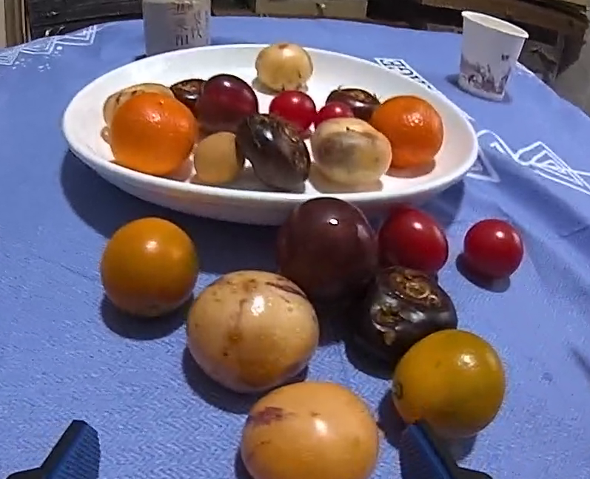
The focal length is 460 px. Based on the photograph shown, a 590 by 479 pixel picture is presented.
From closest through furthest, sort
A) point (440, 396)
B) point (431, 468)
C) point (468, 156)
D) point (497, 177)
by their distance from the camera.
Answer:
point (431, 468)
point (440, 396)
point (468, 156)
point (497, 177)

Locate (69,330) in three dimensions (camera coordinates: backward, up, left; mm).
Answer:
(-165, -35, 91)

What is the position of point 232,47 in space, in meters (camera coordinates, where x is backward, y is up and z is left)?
(-0.370, 0.169, 0.050)

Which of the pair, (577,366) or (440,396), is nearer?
(440,396)

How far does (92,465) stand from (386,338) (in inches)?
4.18

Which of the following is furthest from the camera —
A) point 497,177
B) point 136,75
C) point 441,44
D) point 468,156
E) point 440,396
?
point 441,44

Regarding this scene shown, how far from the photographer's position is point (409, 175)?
0.262 meters

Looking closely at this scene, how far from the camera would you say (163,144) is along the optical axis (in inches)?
8.53

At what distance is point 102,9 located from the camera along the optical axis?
1.162m

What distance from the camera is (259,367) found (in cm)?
13.8

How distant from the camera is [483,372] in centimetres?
13.1

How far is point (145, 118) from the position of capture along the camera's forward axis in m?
0.213

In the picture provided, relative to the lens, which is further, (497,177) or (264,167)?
(497,177)

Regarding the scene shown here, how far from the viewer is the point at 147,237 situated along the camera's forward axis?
0.162m

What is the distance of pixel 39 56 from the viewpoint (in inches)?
18.10

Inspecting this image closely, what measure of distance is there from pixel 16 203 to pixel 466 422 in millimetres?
252

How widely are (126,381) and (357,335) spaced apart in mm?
87

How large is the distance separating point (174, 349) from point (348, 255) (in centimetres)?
7.4

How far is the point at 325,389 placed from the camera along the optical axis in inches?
5.01

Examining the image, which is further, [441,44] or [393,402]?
[441,44]

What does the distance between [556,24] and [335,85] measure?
1471mm

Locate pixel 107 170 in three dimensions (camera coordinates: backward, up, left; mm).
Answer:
(-193, 33, 83)

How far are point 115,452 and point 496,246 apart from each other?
0.184m
